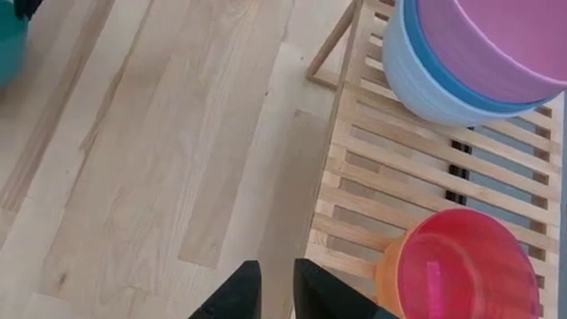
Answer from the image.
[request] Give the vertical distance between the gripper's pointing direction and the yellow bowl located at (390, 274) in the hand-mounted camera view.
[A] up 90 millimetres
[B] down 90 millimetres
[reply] [B] down 90 millimetres
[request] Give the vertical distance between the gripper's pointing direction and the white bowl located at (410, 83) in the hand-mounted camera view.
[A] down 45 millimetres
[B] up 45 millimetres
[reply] [B] up 45 millimetres
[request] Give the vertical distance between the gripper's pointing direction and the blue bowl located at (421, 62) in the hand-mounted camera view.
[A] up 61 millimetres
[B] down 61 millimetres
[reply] [A] up 61 millimetres
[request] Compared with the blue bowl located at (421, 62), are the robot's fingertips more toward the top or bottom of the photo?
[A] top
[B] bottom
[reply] [B] bottom
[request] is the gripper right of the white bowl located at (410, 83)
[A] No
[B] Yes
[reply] [A] No
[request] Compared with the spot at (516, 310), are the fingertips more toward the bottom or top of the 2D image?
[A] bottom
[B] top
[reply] [B] top
